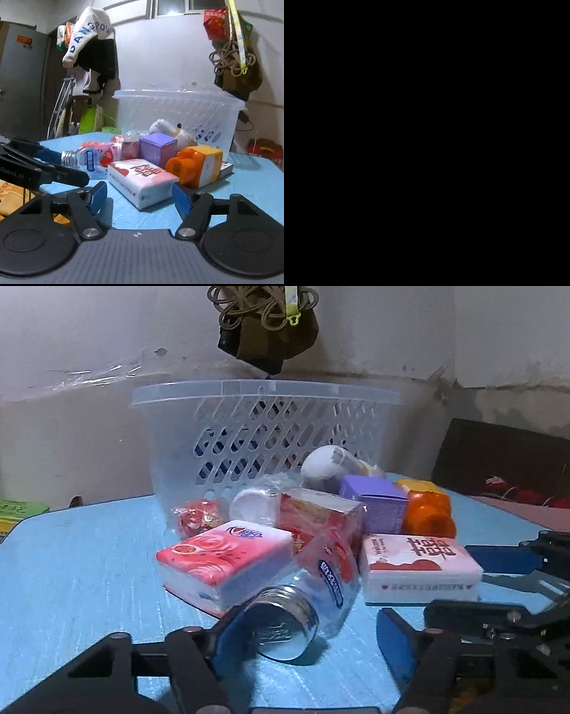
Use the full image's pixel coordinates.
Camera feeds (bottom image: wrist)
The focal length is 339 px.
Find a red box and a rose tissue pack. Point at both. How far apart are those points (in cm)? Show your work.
Red box: pixel (316, 515), depth ≈ 21.1 cm
Rose tissue pack: pixel (227, 564), depth ≈ 17.4 cm
Gap across the image ≈ 5.5 cm
Depth gap = 21.1 - 17.4 = 3.7 cm
Total distance = √(gap across the image² + depth gap²) = √(5.5² + 3.7²) = 6.6 cm
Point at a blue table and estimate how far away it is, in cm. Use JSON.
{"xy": [63, 579], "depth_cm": 19.9}
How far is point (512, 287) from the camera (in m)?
0.889
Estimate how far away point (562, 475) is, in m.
0.859
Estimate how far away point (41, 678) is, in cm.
11.3
